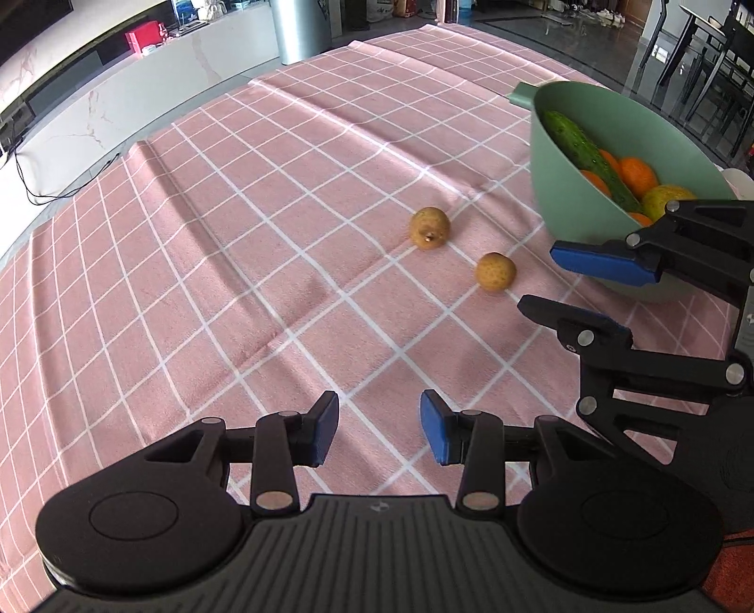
To grasp the round brown fruit at (430, 224), the gripper must open about 26 mm.
The estimated depth of the large yellow-green fruit at (658, 196) from the camera is 193 mm.
Looking at the long green cucumber and the green bowl, what sits nearer the lens is the green bowl.
The distance separating the round brown fruit at (430, 224) and the green bowl at (577, 211) is roughly 89 mm.
